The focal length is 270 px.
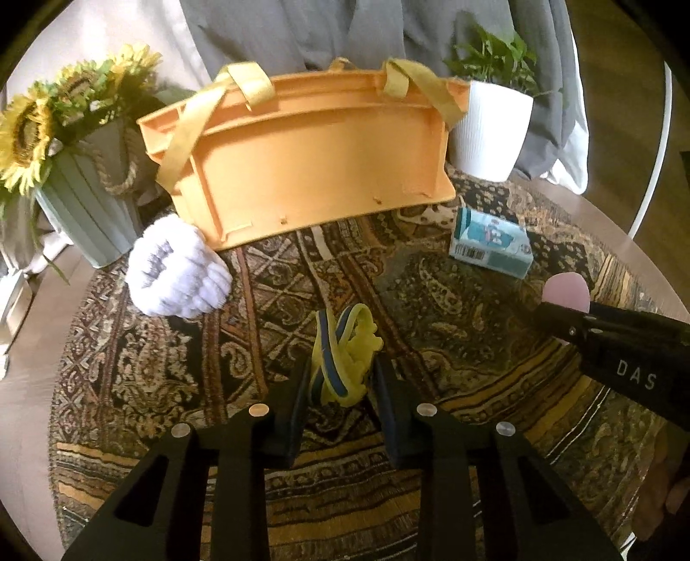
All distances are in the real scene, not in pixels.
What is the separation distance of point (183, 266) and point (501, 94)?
406 millimetres

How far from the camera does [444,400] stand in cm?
13.2

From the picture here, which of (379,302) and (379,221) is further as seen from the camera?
(379,221)

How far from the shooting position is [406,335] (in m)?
0.163

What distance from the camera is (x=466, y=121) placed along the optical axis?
0.292m

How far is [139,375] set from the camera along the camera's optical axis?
143mm

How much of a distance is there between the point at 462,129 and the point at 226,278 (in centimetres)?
37.2

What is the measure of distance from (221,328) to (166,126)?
0.154 m

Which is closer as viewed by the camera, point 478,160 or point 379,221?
point 379,221

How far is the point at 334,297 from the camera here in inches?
7.38

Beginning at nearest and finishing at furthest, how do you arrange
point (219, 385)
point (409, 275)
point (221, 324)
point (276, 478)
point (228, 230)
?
point (276, 478), point (219, 385), point (221, 324), point (409, 275), point (228, 230)

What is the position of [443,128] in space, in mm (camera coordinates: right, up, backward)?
(97, 156, -204)

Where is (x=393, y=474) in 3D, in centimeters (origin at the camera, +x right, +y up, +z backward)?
(2.5, -8.9, -10.6)

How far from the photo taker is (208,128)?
0.145 meters

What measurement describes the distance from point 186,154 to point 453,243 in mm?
217

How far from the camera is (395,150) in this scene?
0.713ft

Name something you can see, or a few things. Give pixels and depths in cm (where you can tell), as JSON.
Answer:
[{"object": "yellow-and-blue band", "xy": [342, 358]}, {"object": "rug", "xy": [474, 367], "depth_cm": 14.4}, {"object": "white glove", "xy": [179, 269], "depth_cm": 14.6}, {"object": "orange basket", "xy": [301, 151], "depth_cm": 19.2}]

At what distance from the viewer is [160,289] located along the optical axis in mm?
141
